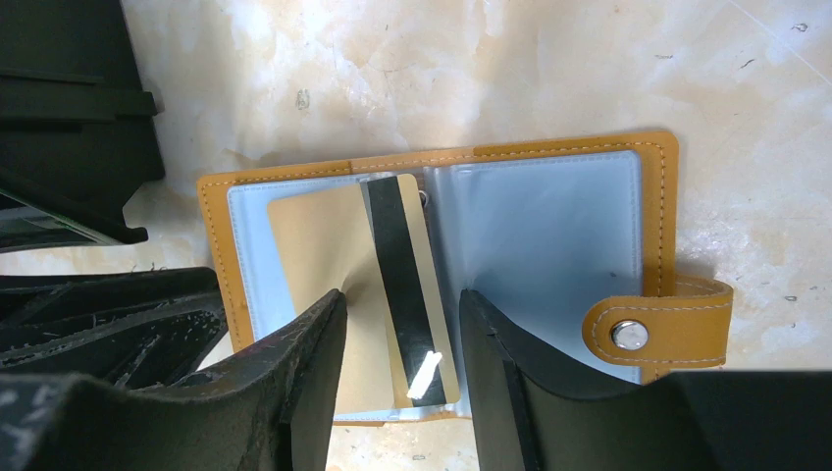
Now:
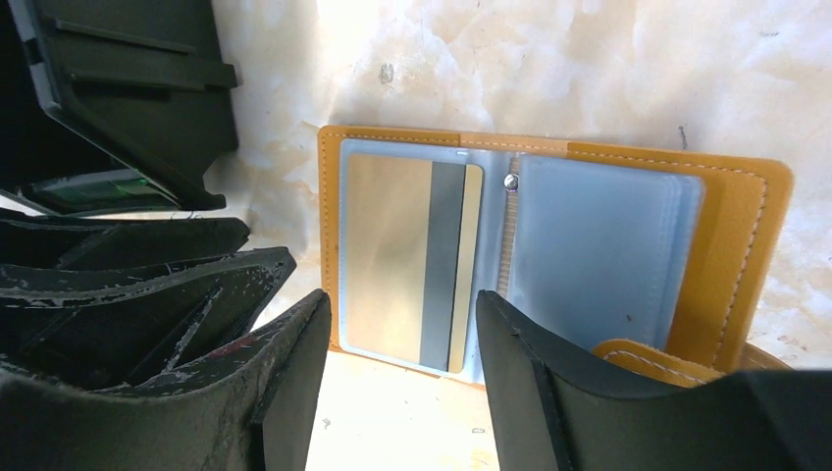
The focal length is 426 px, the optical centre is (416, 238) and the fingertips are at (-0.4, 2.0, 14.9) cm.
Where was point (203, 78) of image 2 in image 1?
[113, 108]
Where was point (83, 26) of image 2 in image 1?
out of view
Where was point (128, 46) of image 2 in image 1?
[21, 81]
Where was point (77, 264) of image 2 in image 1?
out of view
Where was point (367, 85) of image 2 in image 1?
[285, 112]
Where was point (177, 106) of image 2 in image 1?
[88, 138]
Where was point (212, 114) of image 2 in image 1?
[130, 144]
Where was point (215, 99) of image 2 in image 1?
[134, 128]
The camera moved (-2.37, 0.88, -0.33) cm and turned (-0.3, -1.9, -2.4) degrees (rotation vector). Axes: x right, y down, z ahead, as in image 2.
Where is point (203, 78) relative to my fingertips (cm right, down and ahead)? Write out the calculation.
In image 1: (113, 108)
Lens distortion: small
Corrected for the turn = (113, 108) rotated by (0.3, 1.9, 2.4) degrees = (139, 96)
Shift in x = 139 - 203 = -64 px
Pixels from centre = 139 - 416 = -277 px
Depth = (focal length * move right - pixels from centre * move ahead) / shift = (426 * (-2.37) - (-277) * (-0.33)) / (-64) = (-1009.62 - 91.41) / (-64) = -1101.03 / (-64) = 17.2 cm
Right of the camera = (x - centre x) * depth / focal length = (203 - 416) * 17.2 / 426 = -8.6 cm
Down from the camera = (y - centre y) * depth / focal length = (78 - 238) * 17.2 / 426 = -6.5 cm
Offset = (right, down, depth) - fingertips = (-8.6, -6.5, 17.2) - (-0.4, 2.0, 14.9) = (-8.2, -8.5, 2.3) cm
Would closing now pinch that exact spot? no
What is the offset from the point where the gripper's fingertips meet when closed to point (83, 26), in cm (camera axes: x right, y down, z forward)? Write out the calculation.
In image 1: out of view, so can't triangulate
Depth ~ 13.2 cm
Right of the camera ~ -10.5 cm
Down from the camera ~ -6.7 cm
Offset = (right, down, depth) - fingertips = (-10.5, -6.7, 13.2) - (-0.4, 2.0, 14.9) = (-10.1, -8.7, -1.7) cm
Would closing now pinch that exact spot? no
